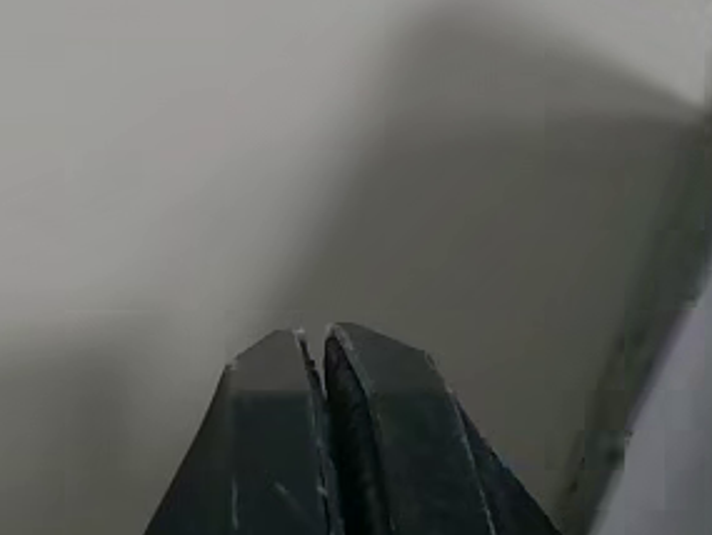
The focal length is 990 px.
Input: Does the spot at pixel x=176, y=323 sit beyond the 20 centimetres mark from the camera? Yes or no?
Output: No.
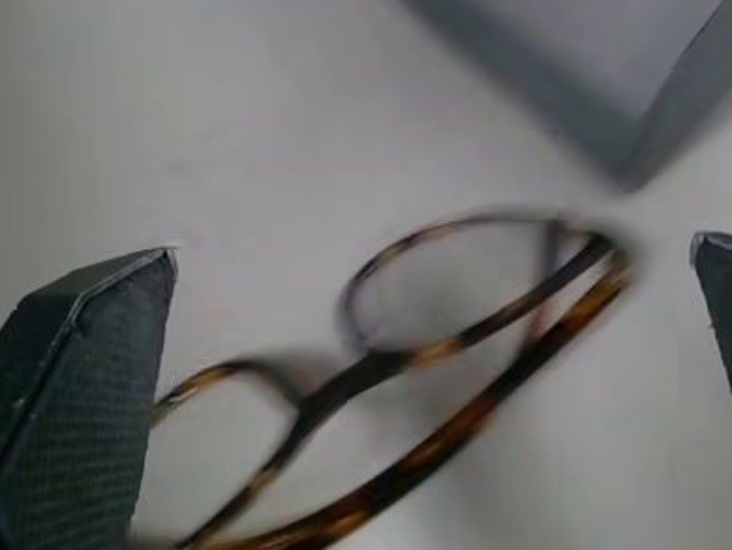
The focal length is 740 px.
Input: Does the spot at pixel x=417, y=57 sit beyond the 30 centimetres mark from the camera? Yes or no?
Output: No.
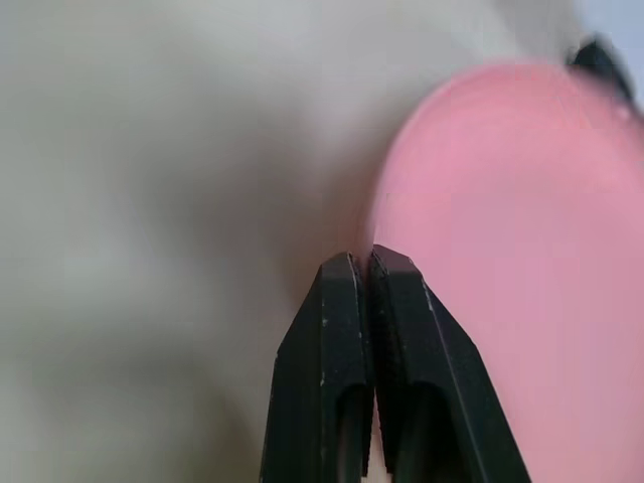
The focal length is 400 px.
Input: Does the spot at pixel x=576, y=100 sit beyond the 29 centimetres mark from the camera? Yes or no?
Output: No.
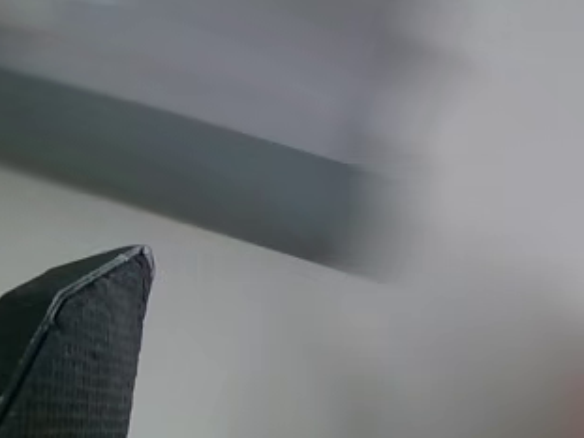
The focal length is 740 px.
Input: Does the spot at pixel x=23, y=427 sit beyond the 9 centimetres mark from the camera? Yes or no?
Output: No.
